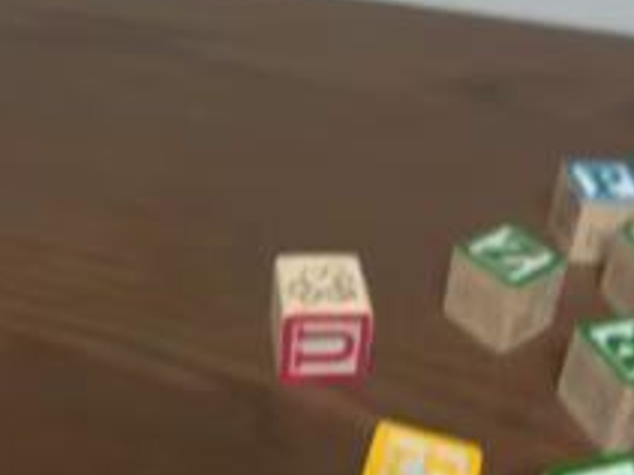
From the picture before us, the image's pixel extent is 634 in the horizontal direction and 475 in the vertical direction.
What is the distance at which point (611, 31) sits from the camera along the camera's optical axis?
1.943ft

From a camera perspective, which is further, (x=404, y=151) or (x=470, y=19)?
(x=470, y=19)

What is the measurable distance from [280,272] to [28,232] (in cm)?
11.9

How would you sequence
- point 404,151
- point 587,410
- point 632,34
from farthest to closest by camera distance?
point 632,34 > point 404,151 > point 587,410

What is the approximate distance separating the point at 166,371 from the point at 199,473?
0.04 m

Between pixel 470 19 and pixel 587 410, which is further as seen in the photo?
pixel 470 19

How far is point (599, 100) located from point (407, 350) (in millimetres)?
230

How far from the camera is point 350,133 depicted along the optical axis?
47.2 centimetres

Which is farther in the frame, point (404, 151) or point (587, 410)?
point (404, 151)

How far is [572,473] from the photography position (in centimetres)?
27.6

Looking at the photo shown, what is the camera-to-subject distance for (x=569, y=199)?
399mm

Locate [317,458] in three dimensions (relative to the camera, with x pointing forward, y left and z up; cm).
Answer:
(31.1, 0.1, -6.8)

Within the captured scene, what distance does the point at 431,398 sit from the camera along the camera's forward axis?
33.6 centimetres

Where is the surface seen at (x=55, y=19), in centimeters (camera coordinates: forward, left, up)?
(55.4, 15.3, 12.8)

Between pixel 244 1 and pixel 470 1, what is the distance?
138 millimetres

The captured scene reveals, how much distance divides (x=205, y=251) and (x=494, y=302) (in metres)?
0.12

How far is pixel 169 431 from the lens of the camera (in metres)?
0.32

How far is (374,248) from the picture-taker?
0.40m

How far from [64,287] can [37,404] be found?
2.32 inches

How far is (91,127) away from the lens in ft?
1.51

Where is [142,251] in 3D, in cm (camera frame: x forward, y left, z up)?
(38.8, 7.0, -0.5)

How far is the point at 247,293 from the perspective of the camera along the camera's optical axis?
37.3cm

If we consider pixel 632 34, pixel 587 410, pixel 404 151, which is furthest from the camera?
pixel 632 34
